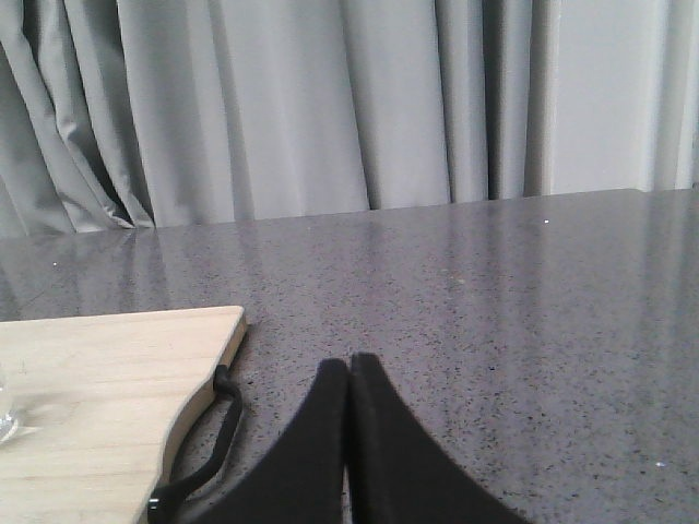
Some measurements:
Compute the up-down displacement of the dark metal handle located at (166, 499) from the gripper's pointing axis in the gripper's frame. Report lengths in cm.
10.8 cm down
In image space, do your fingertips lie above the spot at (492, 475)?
yes
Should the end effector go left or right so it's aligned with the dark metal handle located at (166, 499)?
left
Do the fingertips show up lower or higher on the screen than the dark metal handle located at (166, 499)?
higher
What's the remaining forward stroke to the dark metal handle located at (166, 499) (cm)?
about 7.9 cm
